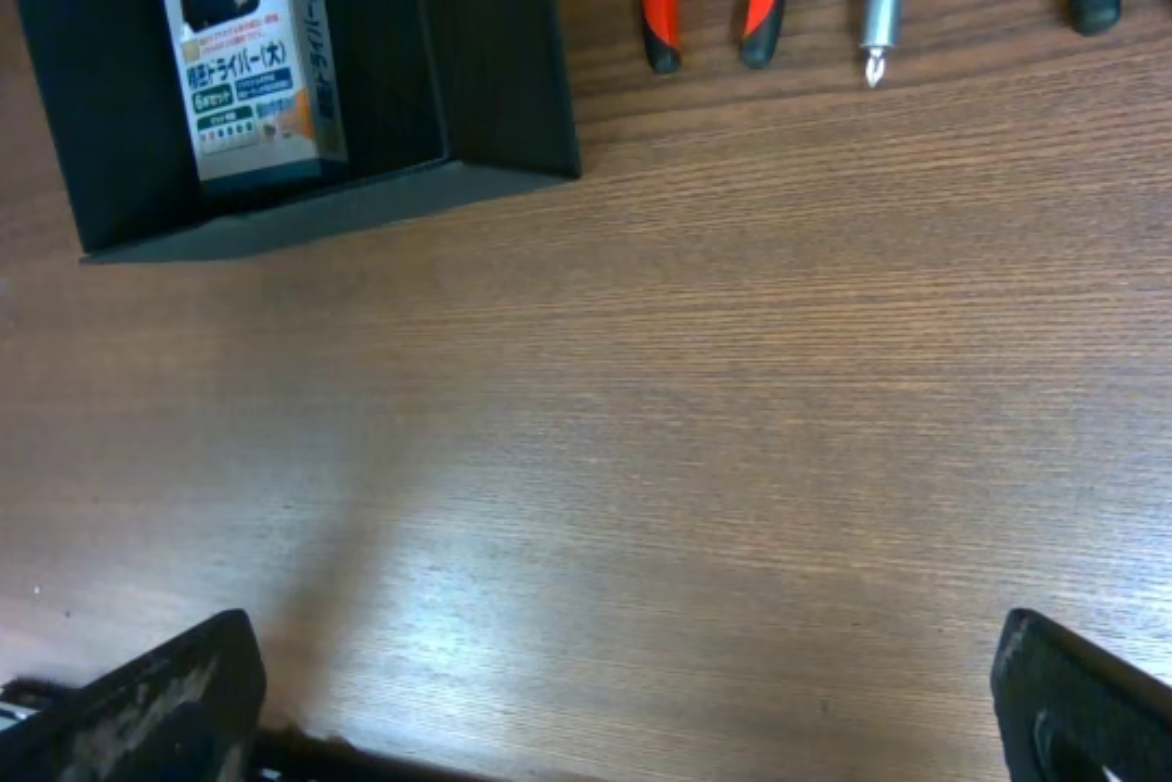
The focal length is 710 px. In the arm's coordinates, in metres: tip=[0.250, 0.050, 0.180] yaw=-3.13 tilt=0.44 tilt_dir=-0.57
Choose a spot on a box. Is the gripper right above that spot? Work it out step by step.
Box: pixel (248, 44)
Going straight down, the gripper lands at: (822, 394)
Gap right in the picture ≈ -0.249 m
Gap up in the picture ≈ 0.142 m
Picture right, in the arm's axes = (cos(yaw), sin(yaw)) = (cos(-3.13), sin(-3.13)) = (-1.000, -0.012)
Picture up, in the arm's axes = (-sin(yaw), cos(yaw)) = (0.012, -1.000)
Move = gap right × picture right + gap up × picture up = -0.249 × (-1.000, -0.012) + 0.142 × (0.012, -1.000) = (0.251, -0.139) m
Target = tip + move = (0.250, 0.050) + (0.251, -0.139) = (0.501, -0.089) m
Length of the move = √(0.251² + (-0.139)²) = 0.287 m
Lined up (within 0.02 m)? 0.287 ≥ 0.02, so no
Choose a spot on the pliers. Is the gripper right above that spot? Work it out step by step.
Pliers: pixel (669, 33)
Going straight down, the gripper lands at: (822, 394)
Gap right in the picture ≈ -0.059 m
Gap up in the picture ≈ 0.131 m
Picture right, in the arm's axes = (cos(yaw), sin(yaw)) = (cos(-3.13), sin(-3.13)) = (-1.000, -0.012)
Picture up, in the arm's axes = (-sin(yaw), cos(yaw)) = (0.012, -1.000)
Move = gap right × picture right + gap up × picture up = -0.059 × (-1.000, -0.012) + 0.131 × (0.012, -1.000) = (0.061, -0.130) m
Target = tip + move = (0.250, 0.050) + (0.061, -0.130) = (0.311, -0.080) m
Length of the move = √(0.061² + (-0.130)²) = 0.144 m
Lined up (within 0.02 m)? 0.144 ≥ 0.02, so no
